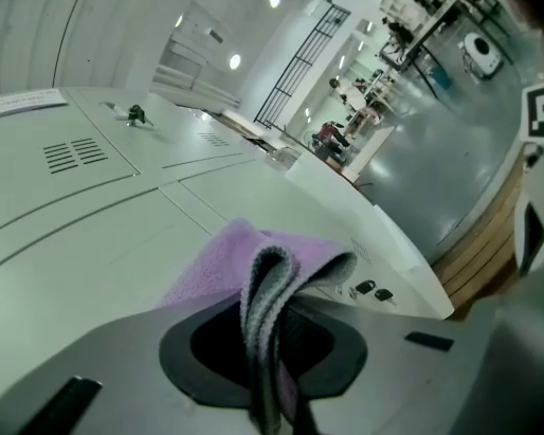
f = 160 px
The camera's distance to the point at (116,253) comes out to eight centimetres.
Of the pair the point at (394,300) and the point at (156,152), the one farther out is the point at (394,300).
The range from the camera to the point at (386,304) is twenty-five centimetres.
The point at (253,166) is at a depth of thirty-five centimetres.
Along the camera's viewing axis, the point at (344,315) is seven centimetres out.
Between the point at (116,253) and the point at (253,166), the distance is thirty-one centimetres.
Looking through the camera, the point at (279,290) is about seven centimetres away.
